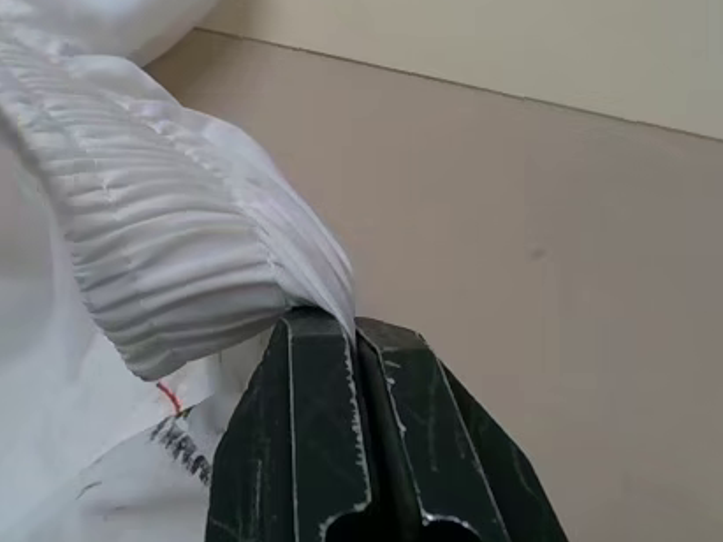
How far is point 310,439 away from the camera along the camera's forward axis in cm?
6.3

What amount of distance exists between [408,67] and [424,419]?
0.26 m

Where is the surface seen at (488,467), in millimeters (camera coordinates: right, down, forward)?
(12, 18, 65)

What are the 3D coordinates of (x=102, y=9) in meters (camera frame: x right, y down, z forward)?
(-0.094, -0.095, 0.247)

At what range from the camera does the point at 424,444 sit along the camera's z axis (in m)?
0.07

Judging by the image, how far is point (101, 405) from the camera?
0.614ft

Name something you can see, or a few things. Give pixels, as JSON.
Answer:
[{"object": "band", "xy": [291, 252]}]

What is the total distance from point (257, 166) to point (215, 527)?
0.224 ft

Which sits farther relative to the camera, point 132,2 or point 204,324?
point 132,2

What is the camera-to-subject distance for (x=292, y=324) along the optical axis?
0.08 metres

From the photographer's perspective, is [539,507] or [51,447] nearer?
[539,507]

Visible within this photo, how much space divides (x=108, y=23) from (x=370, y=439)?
0.23 metres

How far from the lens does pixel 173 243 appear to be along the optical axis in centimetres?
8.8

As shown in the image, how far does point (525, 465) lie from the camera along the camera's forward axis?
67mm

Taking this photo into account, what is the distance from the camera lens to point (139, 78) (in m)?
0.15

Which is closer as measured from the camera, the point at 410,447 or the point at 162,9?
the point at 410,447

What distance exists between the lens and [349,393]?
69 mm
